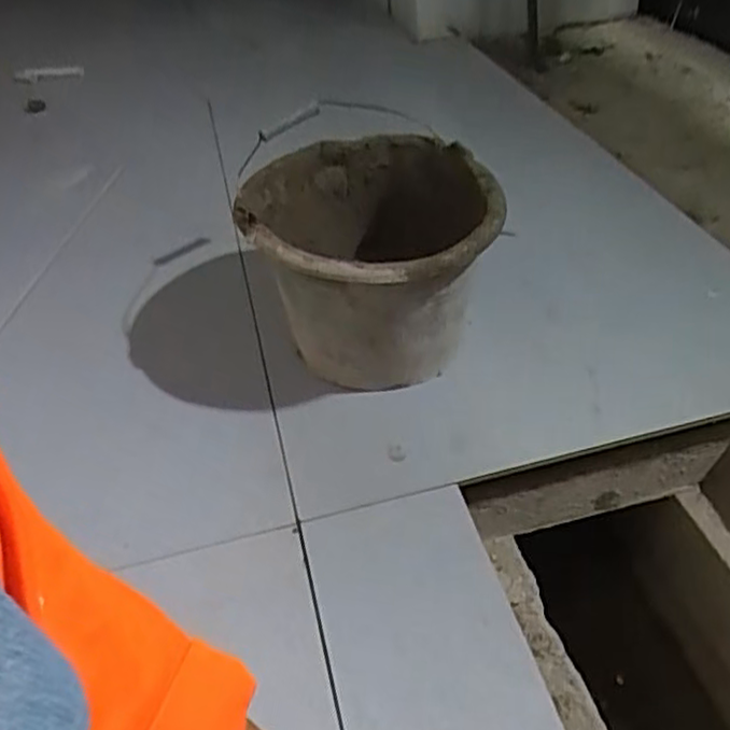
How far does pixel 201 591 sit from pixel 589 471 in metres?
0.400

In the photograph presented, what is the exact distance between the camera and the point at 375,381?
2.684 ft

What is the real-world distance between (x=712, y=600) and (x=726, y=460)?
0.189m

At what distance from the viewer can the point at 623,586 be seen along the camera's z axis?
0.955 metres

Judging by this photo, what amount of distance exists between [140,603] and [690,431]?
56.7cm

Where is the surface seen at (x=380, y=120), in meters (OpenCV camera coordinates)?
(0.020, -0.321, 0.979)

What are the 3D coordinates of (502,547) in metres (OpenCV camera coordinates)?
(0.147, 0.195, 0.798)

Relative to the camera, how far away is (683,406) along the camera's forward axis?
103.1 cm

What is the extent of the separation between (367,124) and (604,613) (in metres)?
0.730

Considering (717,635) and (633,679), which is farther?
(633,679)

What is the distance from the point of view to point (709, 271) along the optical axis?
102.0 cm

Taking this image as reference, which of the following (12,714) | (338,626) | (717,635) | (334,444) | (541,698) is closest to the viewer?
(12,714)

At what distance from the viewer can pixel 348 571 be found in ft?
2.185

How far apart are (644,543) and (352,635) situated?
0.453 meters

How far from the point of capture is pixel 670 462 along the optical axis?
0.800m

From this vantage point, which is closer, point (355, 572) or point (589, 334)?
point (355, 572)

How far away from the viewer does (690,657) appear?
0.927 metres

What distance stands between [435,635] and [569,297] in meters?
0.474

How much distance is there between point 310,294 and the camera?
2.343 ft

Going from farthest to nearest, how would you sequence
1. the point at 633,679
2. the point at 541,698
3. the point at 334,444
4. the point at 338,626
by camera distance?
the point at 633,679 → the point at 334,444 → the point at 338,626 → the point at 541,698

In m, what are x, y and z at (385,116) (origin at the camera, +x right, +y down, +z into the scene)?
(0.027, -0.318, 0.957)

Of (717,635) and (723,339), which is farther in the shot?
(723,339)

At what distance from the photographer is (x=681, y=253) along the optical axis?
1.056 m
